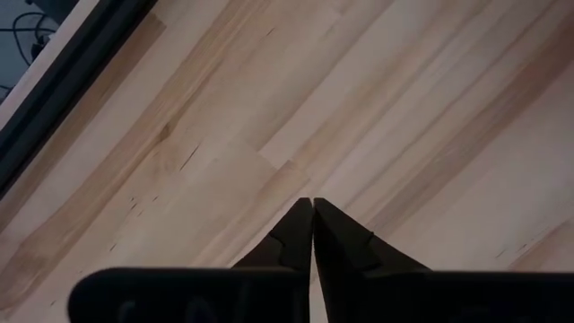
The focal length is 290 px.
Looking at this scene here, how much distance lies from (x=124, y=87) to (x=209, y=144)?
0.079 m

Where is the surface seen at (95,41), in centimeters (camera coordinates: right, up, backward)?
(-14.0, 8.9, -20.9)

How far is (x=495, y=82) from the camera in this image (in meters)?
0.240

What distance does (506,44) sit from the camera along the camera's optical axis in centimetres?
23.5

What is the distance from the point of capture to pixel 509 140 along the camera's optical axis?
25.1cm

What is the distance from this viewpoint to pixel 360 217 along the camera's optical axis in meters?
0.258

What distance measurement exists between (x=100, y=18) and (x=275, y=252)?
226mm

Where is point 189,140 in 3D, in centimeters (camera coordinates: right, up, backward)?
(-8.1, 1.9, -23.8)

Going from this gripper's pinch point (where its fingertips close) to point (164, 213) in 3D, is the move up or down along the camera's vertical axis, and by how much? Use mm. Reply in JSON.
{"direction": "down", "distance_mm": 23}

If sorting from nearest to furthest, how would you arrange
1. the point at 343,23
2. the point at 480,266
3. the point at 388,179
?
the point at 343,23, the point at 388,179, the point at 480,266

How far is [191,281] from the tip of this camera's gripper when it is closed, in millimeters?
78

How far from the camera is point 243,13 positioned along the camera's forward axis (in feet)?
0.729

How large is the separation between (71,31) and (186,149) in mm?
114

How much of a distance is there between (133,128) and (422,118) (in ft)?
0.784

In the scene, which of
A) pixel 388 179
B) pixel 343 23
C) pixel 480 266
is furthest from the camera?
pixel 480 266

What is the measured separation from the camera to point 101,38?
20.8 cm

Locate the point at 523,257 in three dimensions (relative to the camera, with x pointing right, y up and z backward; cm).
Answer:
(22.5, -9.0, -27.5)

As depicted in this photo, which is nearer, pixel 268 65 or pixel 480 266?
pixel 268 65

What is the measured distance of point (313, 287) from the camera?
270 millimetres

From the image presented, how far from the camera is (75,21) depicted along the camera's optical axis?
0.206 metres

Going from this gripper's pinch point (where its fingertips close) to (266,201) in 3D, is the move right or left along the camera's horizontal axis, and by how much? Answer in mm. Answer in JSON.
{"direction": "left", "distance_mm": 29}

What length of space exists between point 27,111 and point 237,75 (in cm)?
15.6

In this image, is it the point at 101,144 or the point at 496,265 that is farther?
the point at 496,265

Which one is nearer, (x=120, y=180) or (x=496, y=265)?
(x=120, y=180)

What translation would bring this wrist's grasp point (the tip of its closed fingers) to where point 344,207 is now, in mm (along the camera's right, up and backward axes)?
(39, -19, -146)

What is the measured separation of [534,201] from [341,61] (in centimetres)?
22.0

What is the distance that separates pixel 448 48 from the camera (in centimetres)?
23.3
